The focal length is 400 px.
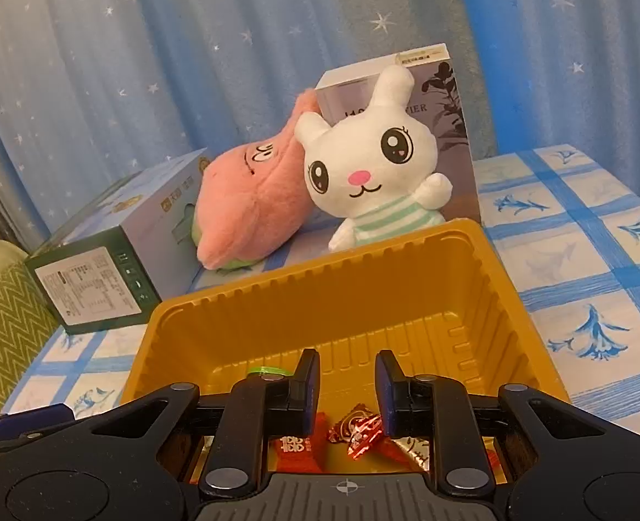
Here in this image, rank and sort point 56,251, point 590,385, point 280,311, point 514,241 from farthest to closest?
point 56,251, point 514,241, point 280,311, point 590,385

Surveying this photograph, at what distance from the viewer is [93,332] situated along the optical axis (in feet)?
1.604

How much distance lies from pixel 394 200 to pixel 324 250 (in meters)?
0.165

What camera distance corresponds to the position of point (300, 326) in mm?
325

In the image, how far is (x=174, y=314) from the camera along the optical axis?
32.9 centimetres

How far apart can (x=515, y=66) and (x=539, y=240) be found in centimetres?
31.3

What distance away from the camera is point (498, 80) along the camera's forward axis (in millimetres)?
523

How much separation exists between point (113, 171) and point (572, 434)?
3.351ft

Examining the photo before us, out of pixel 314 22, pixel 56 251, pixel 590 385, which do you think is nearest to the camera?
pixel 590 385

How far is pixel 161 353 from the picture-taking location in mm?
305

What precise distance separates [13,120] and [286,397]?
1305mm

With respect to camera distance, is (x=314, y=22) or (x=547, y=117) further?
(x=314, y=22)

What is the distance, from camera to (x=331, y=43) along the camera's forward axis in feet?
1.889

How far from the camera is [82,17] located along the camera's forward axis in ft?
2.035

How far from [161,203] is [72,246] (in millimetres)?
124

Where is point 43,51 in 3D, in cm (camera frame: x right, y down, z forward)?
(-69.5, -51.0, 74.7)

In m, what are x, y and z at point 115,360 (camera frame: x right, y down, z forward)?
(-0.236, 0.113, 0.421)

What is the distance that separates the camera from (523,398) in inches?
3.16

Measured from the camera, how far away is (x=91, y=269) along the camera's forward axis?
0.432 meters

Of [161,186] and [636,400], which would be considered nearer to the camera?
[636,400]

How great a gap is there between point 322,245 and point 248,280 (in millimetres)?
182

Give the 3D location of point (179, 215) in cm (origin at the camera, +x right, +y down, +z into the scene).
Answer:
(-18.4, -5.9, 51.2)
